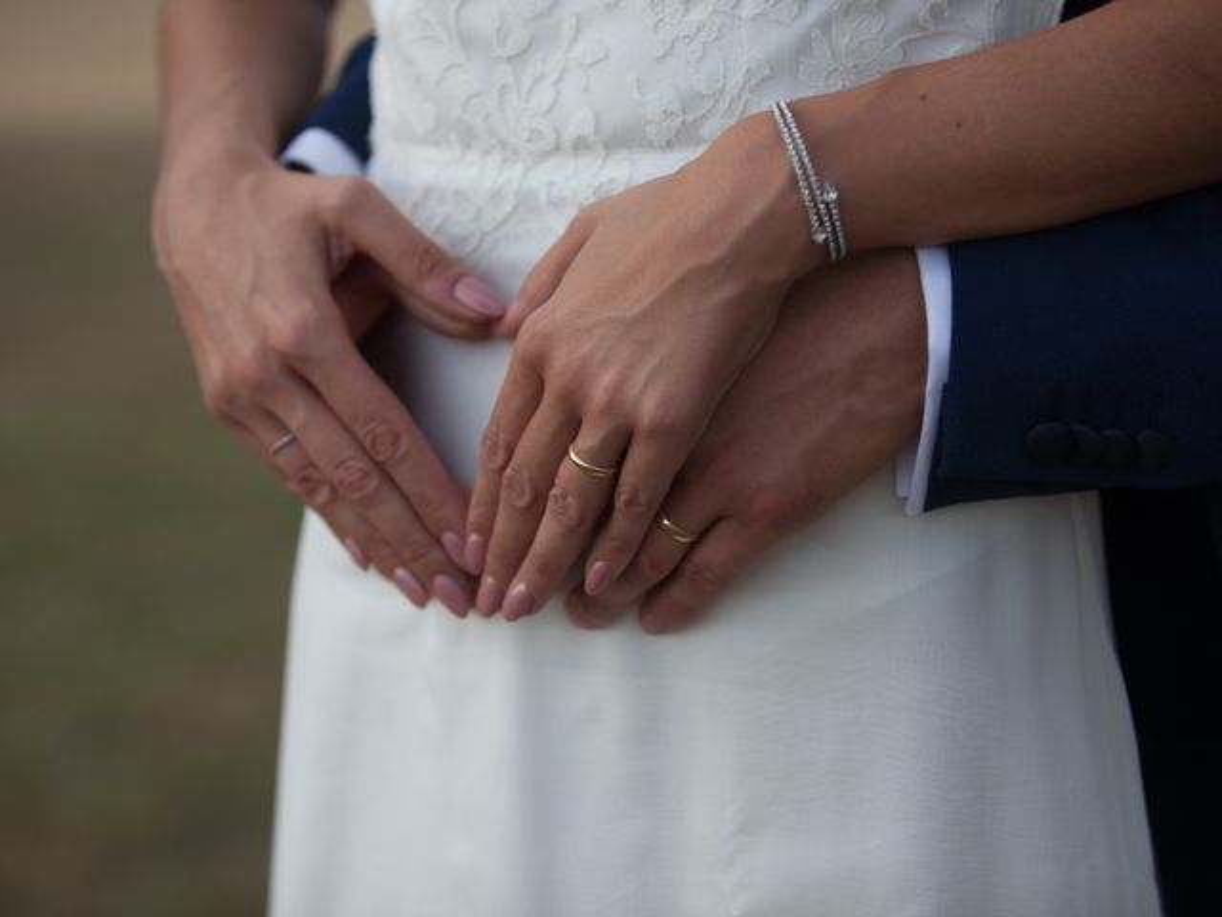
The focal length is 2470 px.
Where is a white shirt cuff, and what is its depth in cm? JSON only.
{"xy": [934, 377], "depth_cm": 84.3}
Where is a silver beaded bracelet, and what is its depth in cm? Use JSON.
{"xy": [812, 186], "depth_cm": 83.5}
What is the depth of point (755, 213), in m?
0.836
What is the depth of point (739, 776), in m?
0.893
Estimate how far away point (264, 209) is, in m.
0.974
